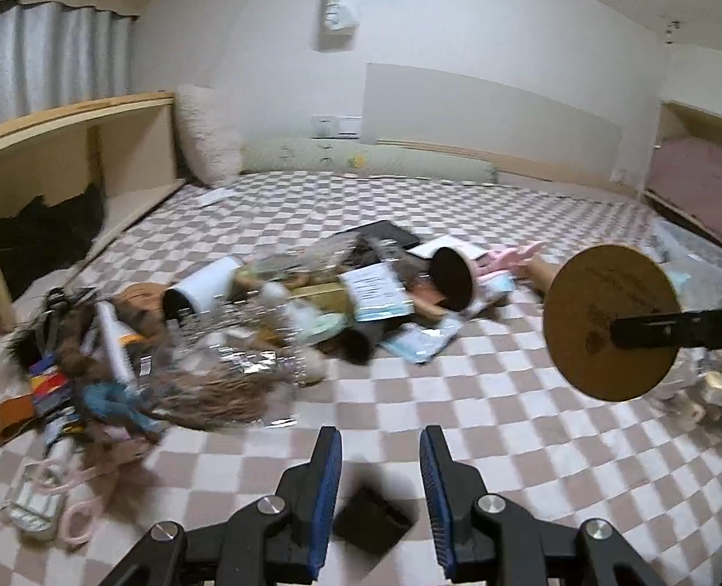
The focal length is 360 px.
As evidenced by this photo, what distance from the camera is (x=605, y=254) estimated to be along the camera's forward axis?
181 millimetres

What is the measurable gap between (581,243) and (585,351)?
77.3 cm

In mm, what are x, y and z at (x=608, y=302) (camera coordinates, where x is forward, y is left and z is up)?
(179, -149, -1)

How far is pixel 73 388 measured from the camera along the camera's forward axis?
0.25 metres

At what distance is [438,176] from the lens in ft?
3.82

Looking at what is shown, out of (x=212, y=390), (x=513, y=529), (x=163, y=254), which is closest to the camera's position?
(x=513, y=529)

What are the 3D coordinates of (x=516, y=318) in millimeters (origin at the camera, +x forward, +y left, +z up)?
(489, -227, -33)

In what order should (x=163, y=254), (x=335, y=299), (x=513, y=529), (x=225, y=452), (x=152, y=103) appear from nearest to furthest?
(x=513, y=529) < (x=225, y=452) < (x=335, y=299) < (x=163, y=254) < (x=152, y=103)

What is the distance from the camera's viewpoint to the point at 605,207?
1.16 meters

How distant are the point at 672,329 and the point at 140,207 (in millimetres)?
950

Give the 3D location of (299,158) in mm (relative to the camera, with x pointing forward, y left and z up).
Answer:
(1117, 203, 451)

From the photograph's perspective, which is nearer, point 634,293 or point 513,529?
point 513,529

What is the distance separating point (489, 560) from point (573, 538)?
2.2 cm

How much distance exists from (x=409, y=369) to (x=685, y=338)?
29.8cm

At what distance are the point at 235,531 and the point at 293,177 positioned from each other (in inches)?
43.12

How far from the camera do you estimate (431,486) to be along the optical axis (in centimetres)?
8.6

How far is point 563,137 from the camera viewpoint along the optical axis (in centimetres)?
123.5

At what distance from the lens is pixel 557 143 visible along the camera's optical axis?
1248mm

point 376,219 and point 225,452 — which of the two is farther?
point 376,219

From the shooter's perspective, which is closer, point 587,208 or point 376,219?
point 376,219

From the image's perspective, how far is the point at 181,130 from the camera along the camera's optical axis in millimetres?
851

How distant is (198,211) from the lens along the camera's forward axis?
776mm

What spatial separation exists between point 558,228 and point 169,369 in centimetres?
96.5
